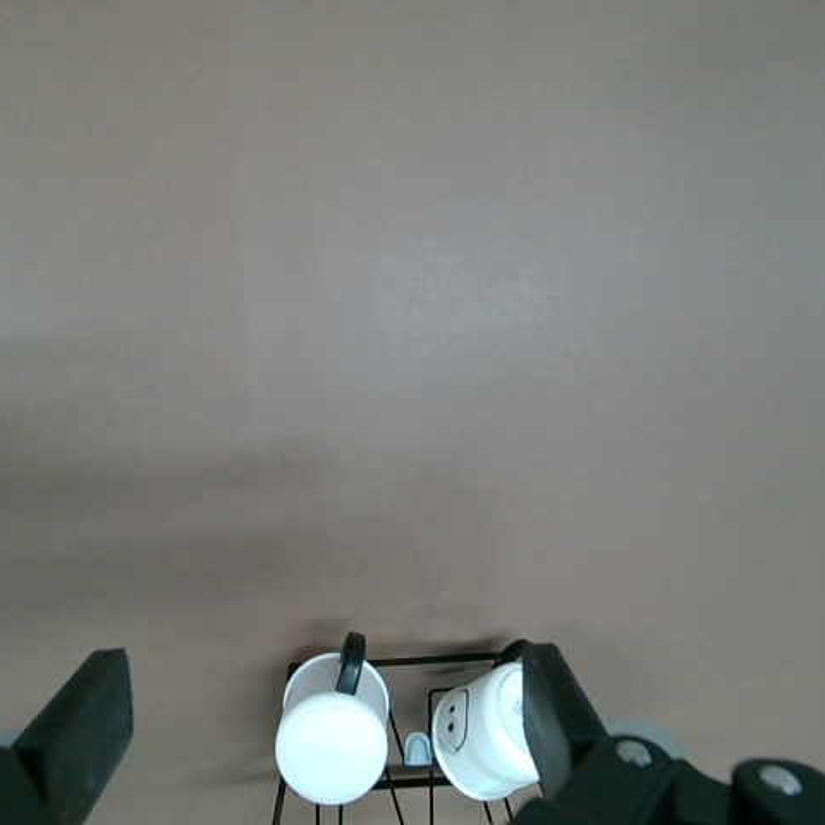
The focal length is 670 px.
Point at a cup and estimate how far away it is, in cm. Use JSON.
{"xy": [330, 738], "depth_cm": 49.5}
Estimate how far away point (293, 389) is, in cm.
63.7
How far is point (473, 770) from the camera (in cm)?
52.1
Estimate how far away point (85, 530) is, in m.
0.64
